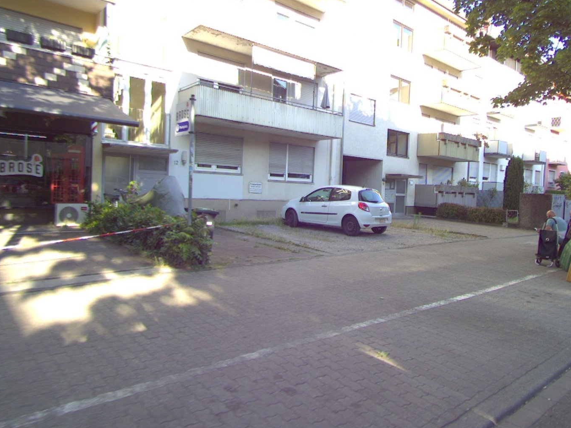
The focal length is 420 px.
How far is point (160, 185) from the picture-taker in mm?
9977

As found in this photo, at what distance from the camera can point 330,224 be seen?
13.4 m

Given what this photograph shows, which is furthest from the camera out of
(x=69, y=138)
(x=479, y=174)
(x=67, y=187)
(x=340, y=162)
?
(x=479, y=174)

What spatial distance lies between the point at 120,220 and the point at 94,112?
2377mm

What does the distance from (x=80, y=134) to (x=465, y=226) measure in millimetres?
14673

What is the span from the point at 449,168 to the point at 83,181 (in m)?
21.1

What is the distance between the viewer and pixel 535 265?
8.63 m

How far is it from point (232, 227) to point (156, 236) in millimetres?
4964

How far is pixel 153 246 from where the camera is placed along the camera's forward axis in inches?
319

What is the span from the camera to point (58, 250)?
7922 millimetres

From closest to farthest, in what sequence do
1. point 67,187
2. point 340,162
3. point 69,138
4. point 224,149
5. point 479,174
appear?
point 67,187 → point 69,138 → point 224,149 → point 340,162 → point 479,174

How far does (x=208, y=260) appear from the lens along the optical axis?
24.5ft

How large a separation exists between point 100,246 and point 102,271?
2242 millimetres

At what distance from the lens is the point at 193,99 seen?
710 cm

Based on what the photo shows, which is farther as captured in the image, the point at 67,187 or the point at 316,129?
the point at 316,129

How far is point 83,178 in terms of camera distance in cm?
1244

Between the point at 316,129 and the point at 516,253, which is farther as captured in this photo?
the point at 316,129

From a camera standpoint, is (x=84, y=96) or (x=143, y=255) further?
(x=84, y=96)

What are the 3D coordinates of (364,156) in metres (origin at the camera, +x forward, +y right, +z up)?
(20.98, 4.01, 2.80)

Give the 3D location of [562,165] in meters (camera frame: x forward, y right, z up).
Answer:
(38.02, 25.67, 4.32)

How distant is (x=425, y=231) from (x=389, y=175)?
800 cm

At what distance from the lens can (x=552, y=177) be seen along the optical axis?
37.0m

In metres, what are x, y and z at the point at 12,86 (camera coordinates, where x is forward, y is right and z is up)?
(9.54, -6.13, 2.77)
